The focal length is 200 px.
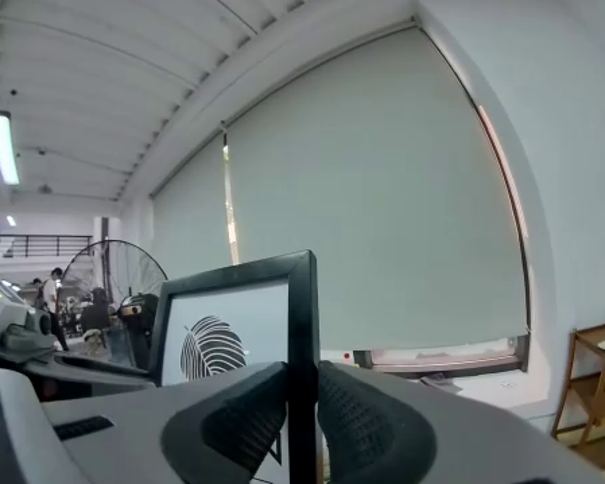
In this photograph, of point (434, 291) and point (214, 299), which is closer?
point (214, 299)

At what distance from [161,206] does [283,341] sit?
3.409m

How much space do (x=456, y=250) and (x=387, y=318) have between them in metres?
0.560

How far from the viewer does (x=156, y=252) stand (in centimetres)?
271.9

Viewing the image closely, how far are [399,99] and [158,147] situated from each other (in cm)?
268.2

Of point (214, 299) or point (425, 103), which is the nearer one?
point (214, 299)

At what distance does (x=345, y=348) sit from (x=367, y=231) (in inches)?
30.97

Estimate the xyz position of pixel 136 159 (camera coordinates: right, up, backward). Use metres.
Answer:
(-2.485, 1.289, -2.485)

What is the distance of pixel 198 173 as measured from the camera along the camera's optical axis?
7.139ft

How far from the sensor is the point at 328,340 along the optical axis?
130.9 centimetres

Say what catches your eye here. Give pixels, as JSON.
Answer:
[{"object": "ribbed white ceiling", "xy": [178, 22]}, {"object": "tube light", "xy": [3, 144]}]

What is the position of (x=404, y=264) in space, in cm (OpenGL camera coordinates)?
(59.2, -12.6, -110.3)

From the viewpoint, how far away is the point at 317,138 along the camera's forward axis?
4.683 feet

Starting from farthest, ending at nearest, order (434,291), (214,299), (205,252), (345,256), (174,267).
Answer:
1. (174,267)
2. (205,252)
3. (345,256)
4. (434,291)
5. (214,299)

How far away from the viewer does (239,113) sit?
1.863 metres

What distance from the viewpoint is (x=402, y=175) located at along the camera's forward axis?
3.718 feet

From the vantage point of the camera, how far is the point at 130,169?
2609mm

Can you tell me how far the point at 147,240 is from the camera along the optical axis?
2.773 meters
